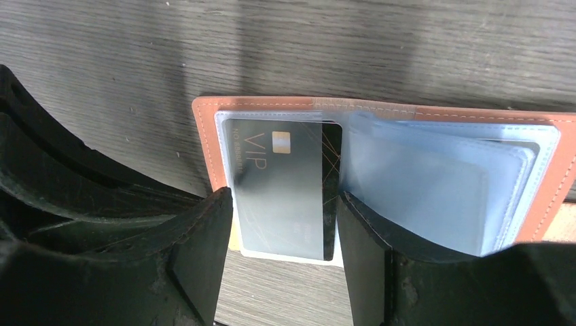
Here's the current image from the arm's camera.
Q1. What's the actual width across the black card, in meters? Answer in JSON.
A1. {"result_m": 0.055}

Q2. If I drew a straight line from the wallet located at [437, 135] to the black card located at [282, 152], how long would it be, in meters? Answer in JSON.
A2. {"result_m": 0.066}

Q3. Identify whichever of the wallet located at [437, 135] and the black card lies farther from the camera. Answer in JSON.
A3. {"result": "black card"}

